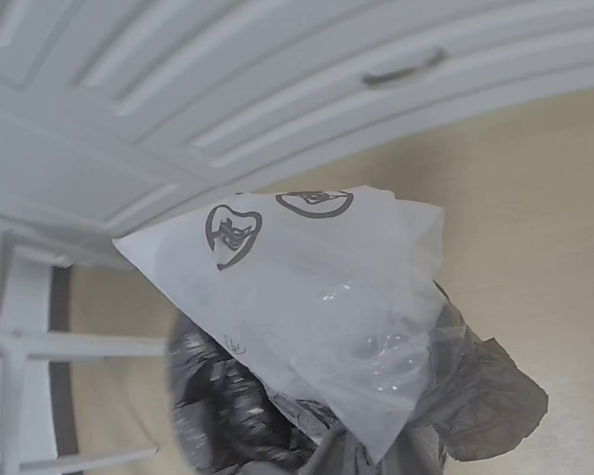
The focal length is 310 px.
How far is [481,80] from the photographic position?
35.5 centimetres

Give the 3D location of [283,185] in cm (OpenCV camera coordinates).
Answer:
(-2.9, -10.3, 63.3)

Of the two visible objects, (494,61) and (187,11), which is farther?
(494,61)

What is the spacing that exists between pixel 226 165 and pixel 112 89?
23.3 centimetres

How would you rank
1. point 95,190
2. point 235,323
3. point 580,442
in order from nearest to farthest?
point 235,323 → point 580,442 → point 95,190

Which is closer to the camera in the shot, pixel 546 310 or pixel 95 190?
pixel 546 310

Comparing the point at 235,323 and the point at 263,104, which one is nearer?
the point at 235,323

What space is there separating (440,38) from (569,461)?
0.57 metres

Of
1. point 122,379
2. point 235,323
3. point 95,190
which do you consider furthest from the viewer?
point 122,379

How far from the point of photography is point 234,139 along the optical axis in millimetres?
488

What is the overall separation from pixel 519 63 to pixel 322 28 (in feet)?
0.85

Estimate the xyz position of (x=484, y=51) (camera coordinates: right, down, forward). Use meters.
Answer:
(0.217, -0.235, 0.308)

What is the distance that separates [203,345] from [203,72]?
30.7 cm

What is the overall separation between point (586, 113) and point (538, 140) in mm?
97

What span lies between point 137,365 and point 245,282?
89.2 cm

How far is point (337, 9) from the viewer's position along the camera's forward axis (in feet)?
0.91

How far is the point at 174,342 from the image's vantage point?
32.3 cm

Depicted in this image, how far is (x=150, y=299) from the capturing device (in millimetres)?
810

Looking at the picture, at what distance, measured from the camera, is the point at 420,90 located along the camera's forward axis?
384 millimetres

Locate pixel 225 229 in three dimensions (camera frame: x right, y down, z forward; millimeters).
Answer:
(-21, -2, 93)

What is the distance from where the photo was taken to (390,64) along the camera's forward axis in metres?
0.35

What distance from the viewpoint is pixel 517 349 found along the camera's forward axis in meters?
0.33

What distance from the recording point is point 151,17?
0.27 meters
